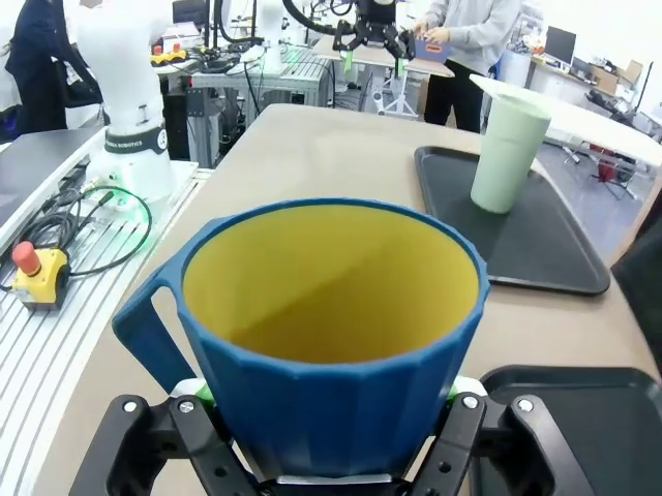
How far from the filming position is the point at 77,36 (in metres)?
0.409

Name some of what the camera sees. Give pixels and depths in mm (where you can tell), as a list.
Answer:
- mug (331, 331)
- red emergency stop button (26, 258): 402 mm

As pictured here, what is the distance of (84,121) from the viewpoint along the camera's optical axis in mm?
2399

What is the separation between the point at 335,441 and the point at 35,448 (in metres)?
0.465

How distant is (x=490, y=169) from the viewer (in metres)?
0.480

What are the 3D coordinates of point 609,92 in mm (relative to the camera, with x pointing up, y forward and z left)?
(1656, 2797, -2828)

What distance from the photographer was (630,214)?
247.6cm

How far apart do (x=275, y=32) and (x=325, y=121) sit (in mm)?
1024

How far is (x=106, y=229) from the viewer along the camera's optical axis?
61.2 centimetres

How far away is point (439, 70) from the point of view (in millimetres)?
1392

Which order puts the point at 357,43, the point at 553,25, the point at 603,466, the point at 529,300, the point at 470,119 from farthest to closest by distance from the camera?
the point at 553,25, the point at 470,119, the point at 357,43, the point at 529,300, the point at 603,466

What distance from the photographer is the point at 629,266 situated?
0.427 m

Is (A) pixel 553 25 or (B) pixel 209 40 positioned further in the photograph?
(A) pixel 553 25

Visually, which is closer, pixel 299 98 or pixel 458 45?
pixel 458 45

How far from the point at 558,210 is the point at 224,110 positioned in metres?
1.909

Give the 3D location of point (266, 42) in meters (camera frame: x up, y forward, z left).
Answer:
(0.929, 1.443, 0.286)

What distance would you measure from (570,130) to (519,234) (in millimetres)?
877

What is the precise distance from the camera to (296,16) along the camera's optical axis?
684 mm
